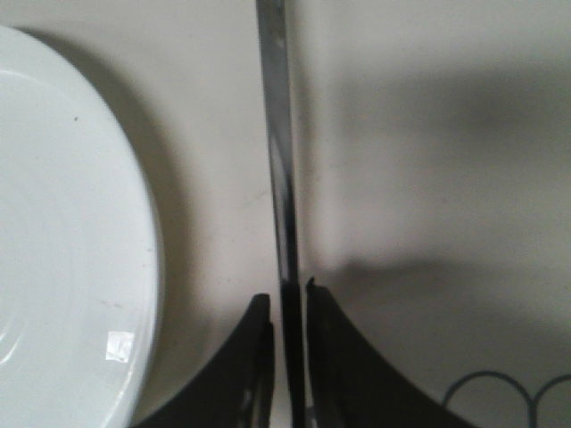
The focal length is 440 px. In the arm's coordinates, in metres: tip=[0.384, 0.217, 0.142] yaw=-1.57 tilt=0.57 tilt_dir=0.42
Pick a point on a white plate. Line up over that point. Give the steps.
White plate: pixel (80, 254)
Spot straight below the gripper: (304, 319)
Gap right in the image: about -0.078 m
Gap up in the image: about 0.021 m
Image right, in the arm's axes = (cos(yaw), sin(yaw)) = (cos(-1.57), sin(-1.57)) = (0.001, -1.000)
Image up, in the arm's axes = (-sin(yaw), cos(yaw)) = (1.000, 0.001)
Move = gap right * image right + gap up * image up = -0.078 * (0.001, -1.000) + 0.021 * (1.000, 0.001) = (0.021, 0.078) m
New position = tip + move = (0.384, 0.217) + (0.021, 0.078) = (0.405, 0.295) m
Length of the move = sqrt(0.021^2 + 0.078^2) = 0.081 m
Lined up before moving (within 0.02 m)? 0.081 >= 0.02, so no
